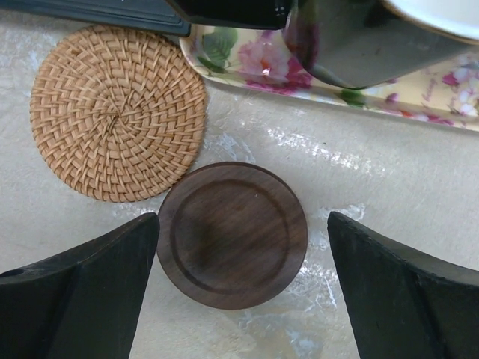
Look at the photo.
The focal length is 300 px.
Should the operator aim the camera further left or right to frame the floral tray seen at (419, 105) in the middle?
right
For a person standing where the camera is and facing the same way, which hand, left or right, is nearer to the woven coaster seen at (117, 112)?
left
